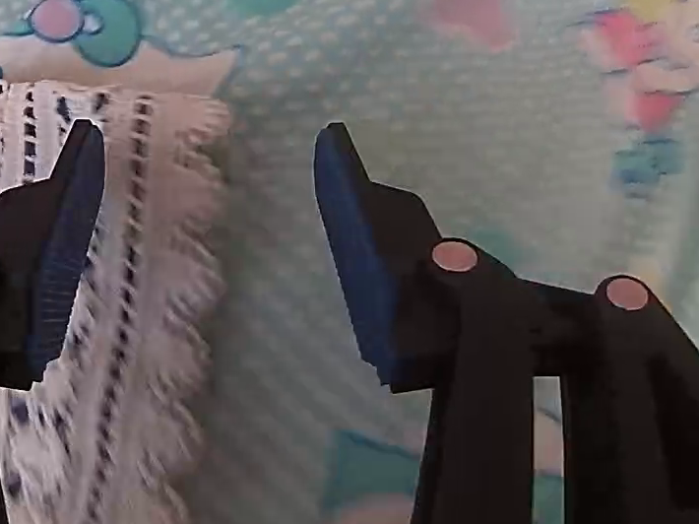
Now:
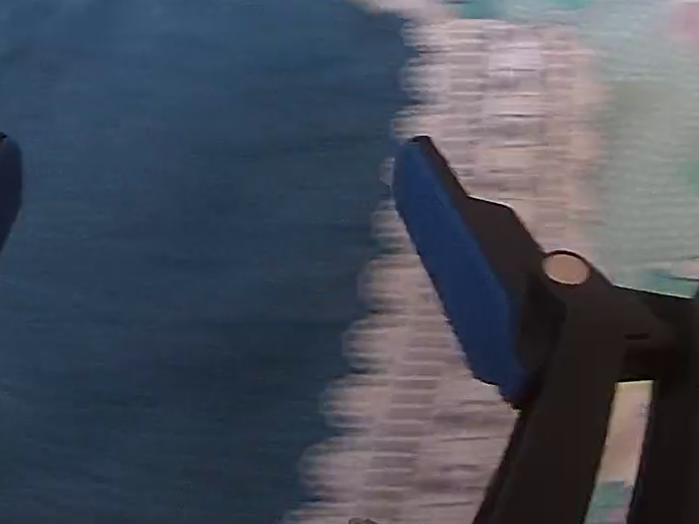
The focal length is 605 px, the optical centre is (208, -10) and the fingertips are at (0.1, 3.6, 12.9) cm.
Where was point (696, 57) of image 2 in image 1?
[485, 52]
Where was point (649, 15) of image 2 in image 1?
out of view
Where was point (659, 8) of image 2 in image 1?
out of view
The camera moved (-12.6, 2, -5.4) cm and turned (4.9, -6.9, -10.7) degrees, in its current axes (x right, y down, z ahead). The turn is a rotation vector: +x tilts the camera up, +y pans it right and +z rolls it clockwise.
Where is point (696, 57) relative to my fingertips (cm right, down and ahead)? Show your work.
In image 1: (485, 52)
Lens distortion: too large to triangulate
Estimated depth ≈ 20.8 cm
Right of the camera ≈ 22.2 cm
Down from the camera ≈ 3.1 cm
Offset = (right, down, depth) - fingertips = (22.2, 3.1, 20.8) - (0.1, 3.6, 12.9) = (22.1, -0.5, 7.9) cm
Would the fingertips close on that exact spot? no
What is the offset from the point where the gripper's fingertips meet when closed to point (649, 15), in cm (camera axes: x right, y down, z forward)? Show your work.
In image 1: out of view, so can't triangulate
Estimated depth ≈ 21.7 cm
Right of the camera ≈ 19.6 cm
Down from the camera ≈ 1.1 cm
Offset = (right, down, depth) - fingertips = (19.6, 1.1, 21.7) - (0.1, 3.6, 12.9) = (19.5, -2.5, 8.8) cm
Would the fingertips close on that exact spot? no
